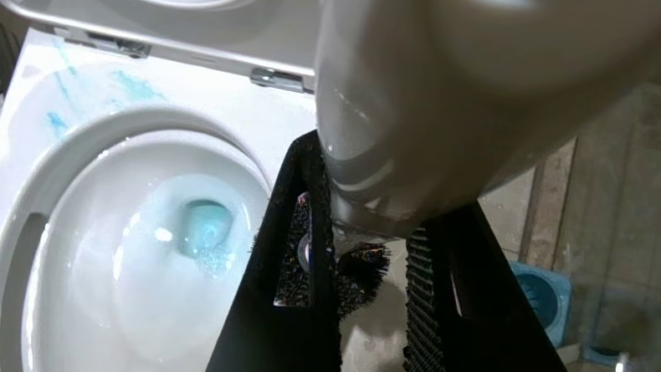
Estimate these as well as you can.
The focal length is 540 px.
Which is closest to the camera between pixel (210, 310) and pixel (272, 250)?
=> pixel (272, 250)
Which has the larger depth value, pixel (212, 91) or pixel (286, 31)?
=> pixel (212, 91)
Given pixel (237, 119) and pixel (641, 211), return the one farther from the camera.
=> pixel (641, 211)
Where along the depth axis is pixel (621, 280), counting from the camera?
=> 88.2 centimetres
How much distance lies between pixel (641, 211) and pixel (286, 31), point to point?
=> 73.3 centimetres
